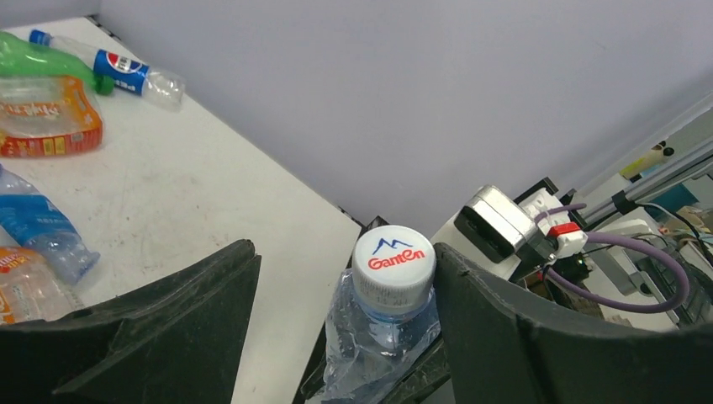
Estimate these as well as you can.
0.02 m wide hole, the cap @ (394,254) pass or not
Reply YES or NO.
Answer:
NO
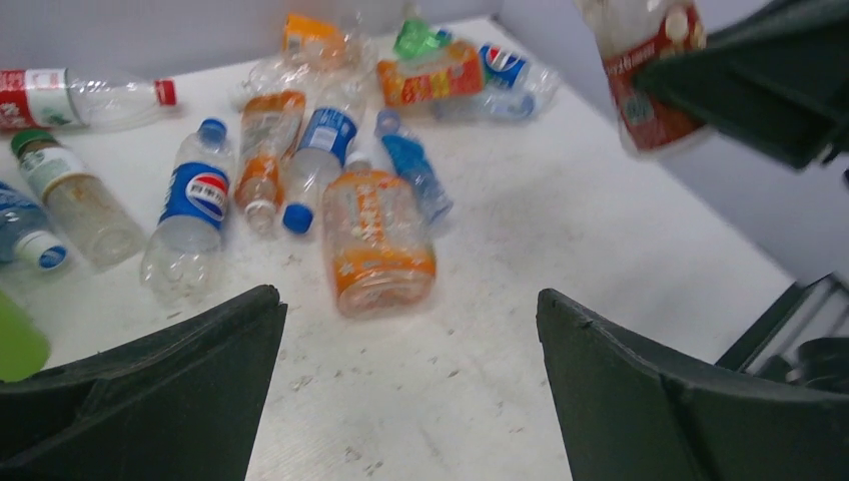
0.19 m wide hole, the orange juice bottle @ (378,250) pass or not
Reply YES or NO.
Answer:
YES
